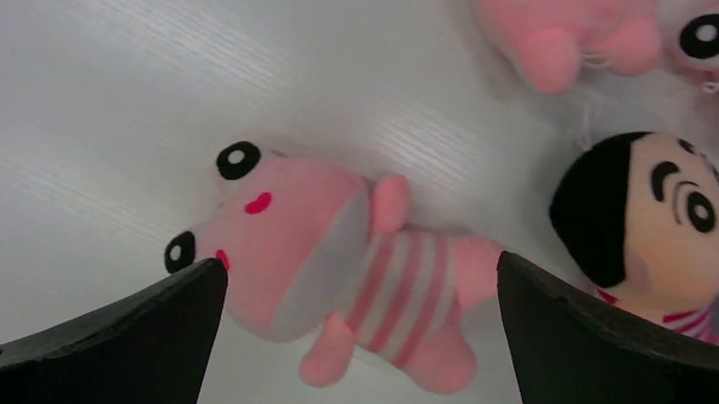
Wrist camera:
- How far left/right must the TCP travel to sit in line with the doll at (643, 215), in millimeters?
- 152mm to the right
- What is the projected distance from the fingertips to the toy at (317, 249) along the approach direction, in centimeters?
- 6.4cm
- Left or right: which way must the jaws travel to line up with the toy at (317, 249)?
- left
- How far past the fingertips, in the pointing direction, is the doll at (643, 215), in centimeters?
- 7.8cm
